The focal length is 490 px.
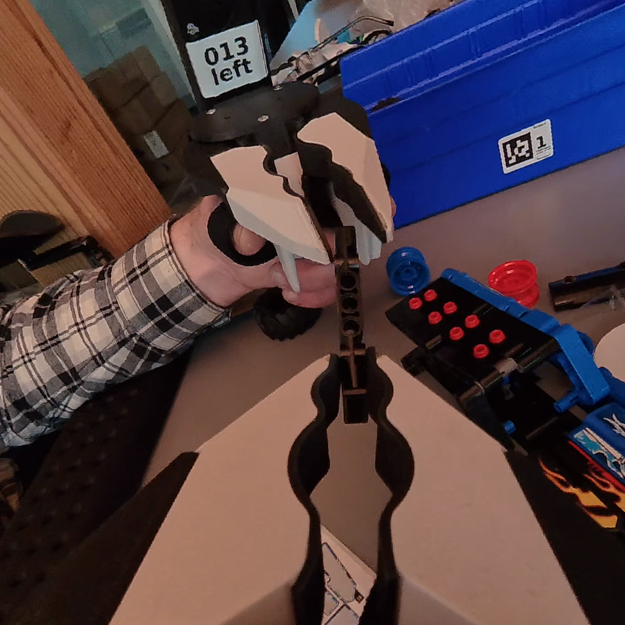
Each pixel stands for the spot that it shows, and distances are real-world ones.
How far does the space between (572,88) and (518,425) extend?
1.044 feet

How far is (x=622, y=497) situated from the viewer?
13.7 centimetres

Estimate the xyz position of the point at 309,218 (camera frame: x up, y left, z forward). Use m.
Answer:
(0.034, -0.001, 0.204)

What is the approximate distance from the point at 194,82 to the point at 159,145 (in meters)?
3.886

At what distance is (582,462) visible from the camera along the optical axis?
149mm

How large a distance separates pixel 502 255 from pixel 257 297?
0.215 metres

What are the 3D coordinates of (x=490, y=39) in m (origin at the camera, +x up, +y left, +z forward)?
(0.269, -0.188, 0.551)

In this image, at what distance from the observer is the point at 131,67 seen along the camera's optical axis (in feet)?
13.301

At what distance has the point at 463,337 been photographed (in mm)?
196

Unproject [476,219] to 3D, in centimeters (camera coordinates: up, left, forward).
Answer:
(7.3, -14.3, 42.8)

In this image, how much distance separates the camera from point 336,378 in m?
0.127

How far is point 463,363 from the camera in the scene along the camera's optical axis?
185 millimetres

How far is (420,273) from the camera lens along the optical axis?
0.380m

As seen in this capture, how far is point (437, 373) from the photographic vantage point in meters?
0.200

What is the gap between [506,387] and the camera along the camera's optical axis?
0.578 ft
